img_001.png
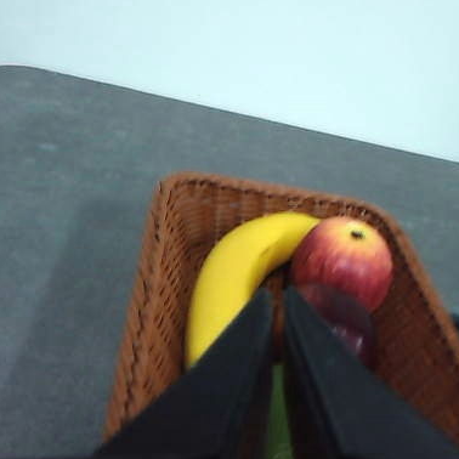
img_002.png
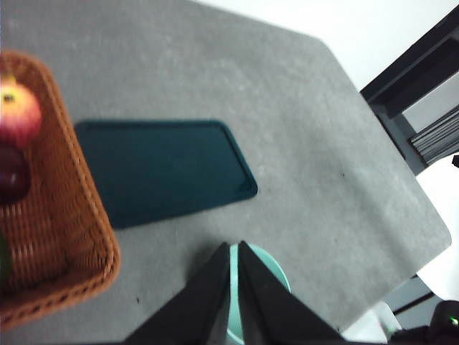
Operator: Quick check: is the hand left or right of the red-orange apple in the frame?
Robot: right
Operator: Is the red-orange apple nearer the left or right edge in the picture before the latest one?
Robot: right
